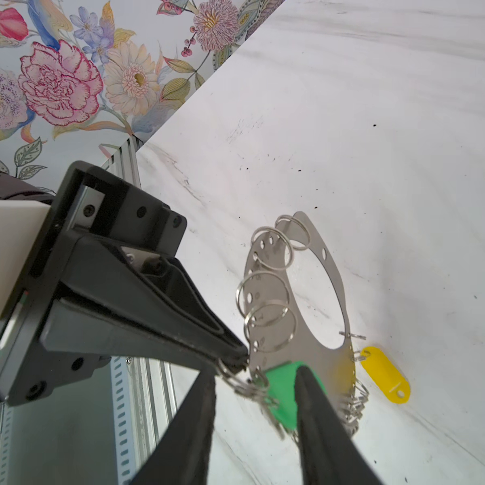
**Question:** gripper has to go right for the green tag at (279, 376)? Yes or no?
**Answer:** Yes

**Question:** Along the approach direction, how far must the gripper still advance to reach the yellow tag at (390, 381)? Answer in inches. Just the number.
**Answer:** 3.8

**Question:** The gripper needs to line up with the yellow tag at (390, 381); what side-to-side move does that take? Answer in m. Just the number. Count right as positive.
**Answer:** 0.127

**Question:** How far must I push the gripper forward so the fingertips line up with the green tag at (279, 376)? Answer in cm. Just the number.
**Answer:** 1.4

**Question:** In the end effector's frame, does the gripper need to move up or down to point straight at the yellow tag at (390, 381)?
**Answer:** down

